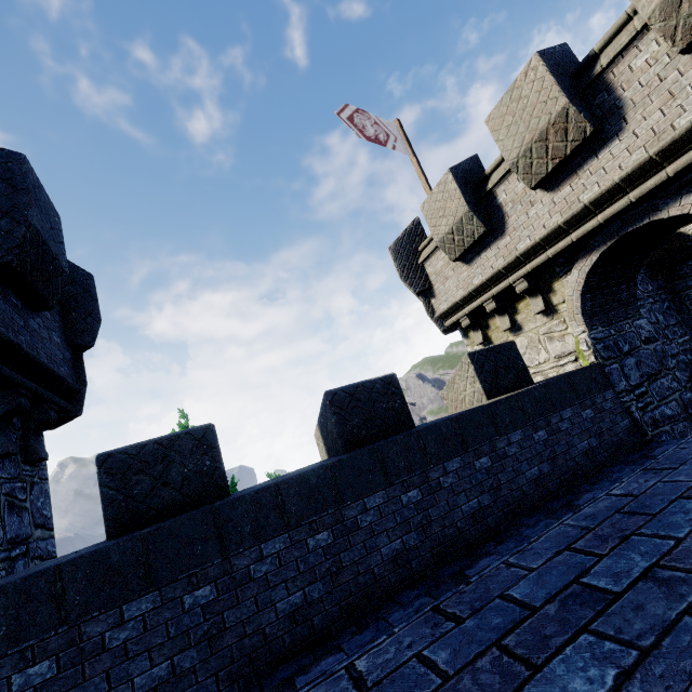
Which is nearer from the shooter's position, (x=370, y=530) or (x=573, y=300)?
(x=370, y=530)

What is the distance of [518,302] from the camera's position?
27.7 feet

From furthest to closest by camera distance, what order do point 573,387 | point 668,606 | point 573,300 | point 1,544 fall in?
point 573,300 > point 573,387 > point 1,544 > point 668,606

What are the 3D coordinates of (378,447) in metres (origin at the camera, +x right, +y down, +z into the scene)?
(0.45, 1.37, 4.70)

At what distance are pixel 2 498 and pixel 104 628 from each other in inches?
104

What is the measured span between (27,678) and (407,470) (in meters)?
4.10

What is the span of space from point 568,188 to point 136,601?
8797mm

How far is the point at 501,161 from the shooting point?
7.64 meters

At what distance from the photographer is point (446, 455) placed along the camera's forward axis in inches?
197

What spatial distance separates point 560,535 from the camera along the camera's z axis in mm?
1898

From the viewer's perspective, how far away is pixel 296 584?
381cm

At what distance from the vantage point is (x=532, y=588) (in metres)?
1.52

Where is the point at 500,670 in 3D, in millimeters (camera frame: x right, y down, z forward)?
(508, 1072, 1142)

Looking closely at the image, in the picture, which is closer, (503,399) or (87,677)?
(87,677)

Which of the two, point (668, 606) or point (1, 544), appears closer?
point (668, 606)

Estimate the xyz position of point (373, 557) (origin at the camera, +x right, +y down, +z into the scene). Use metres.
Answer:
(0.33, 2.55, 4.18)

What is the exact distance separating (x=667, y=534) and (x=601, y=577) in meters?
0.44

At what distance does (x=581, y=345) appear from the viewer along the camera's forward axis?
7141 millimetres

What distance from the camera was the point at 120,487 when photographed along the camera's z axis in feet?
13.4

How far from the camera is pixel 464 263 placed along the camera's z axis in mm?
9078

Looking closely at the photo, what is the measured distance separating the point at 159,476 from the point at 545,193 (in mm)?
8225

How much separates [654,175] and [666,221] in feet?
3.76

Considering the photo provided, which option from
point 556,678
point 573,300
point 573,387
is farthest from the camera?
point 573,300
